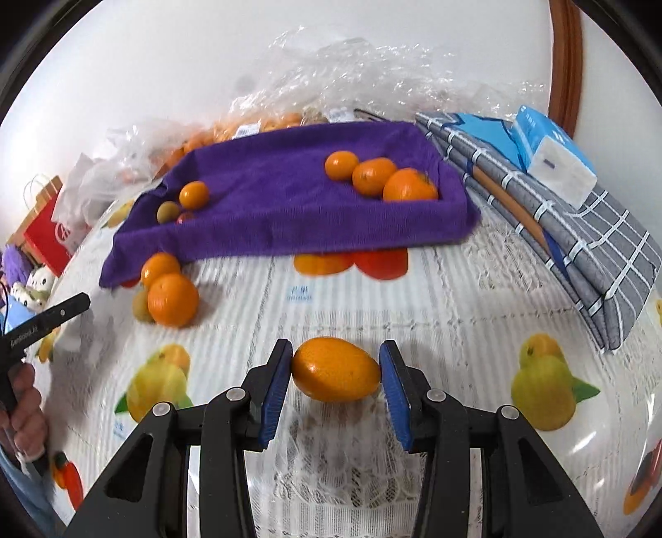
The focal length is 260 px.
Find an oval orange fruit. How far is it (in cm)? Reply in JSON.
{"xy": [336, 369], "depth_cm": 9.7}
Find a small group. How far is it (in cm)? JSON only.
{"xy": [182, 205], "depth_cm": 23.2}
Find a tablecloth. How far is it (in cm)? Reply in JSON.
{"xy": [455, 315], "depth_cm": 14.3}
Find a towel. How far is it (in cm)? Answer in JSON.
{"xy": [290, 199], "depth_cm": 23.1}
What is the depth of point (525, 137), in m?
0.212
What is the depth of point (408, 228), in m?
0.167
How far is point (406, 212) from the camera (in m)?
0.160
